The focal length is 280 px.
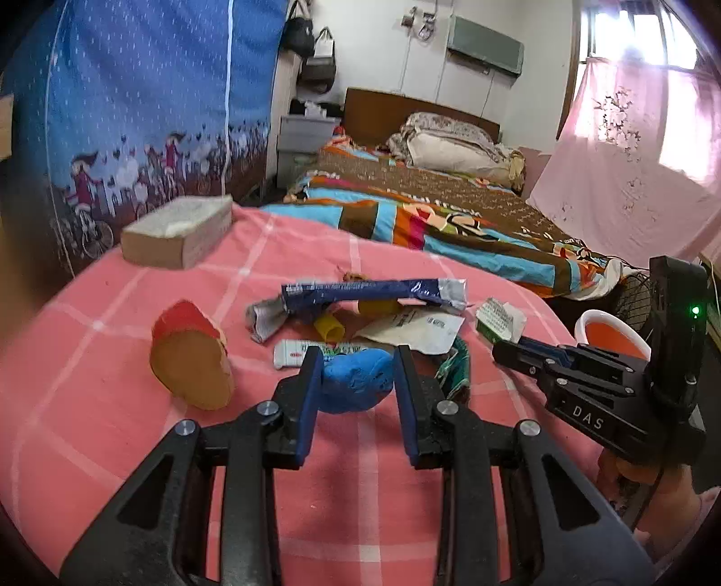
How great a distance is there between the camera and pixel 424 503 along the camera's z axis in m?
0.104

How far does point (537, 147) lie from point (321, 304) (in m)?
2.260

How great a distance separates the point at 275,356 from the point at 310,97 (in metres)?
2.568

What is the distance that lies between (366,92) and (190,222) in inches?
92.79

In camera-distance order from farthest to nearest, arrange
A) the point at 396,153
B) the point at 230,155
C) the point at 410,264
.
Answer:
the point at 396,153 > the point at 230,155 > the point at 410,264

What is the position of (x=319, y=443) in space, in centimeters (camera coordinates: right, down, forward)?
(-1.8, 8.0, 12.6)

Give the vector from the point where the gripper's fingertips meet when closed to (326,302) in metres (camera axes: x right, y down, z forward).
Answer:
(-0.020, -0.025, 0.055)

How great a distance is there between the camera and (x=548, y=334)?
0.780 ft

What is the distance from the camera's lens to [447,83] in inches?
74.79

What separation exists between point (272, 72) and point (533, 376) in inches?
73.90

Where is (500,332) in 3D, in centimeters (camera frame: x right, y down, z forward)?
(10.5, 3.2, 17.9)

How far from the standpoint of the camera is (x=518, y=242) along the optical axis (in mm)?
795

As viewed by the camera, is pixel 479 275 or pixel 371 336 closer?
pixel 371 336

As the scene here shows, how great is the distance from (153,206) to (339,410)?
84.0 centimetres

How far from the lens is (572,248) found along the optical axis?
873 millimetres

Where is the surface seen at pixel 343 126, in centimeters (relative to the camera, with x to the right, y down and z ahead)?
(-10.5, -137.0, 207.6)

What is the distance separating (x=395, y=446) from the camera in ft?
0.426

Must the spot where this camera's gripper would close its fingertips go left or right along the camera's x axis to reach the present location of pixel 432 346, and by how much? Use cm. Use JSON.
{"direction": "right", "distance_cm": 4.6}

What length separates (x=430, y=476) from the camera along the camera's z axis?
11.6 centimetres

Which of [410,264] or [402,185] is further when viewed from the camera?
[402,185]

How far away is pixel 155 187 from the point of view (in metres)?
0.626

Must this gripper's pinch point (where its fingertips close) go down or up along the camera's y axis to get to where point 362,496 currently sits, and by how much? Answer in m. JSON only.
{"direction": "down", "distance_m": 0.066}

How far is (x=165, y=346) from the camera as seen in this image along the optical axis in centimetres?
10.9

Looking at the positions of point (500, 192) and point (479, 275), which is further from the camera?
point (500, 192)

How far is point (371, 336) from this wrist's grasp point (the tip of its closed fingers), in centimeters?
5.4

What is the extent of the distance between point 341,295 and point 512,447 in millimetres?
141

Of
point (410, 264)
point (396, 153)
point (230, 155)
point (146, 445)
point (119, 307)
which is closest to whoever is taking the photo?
point (146, 445)
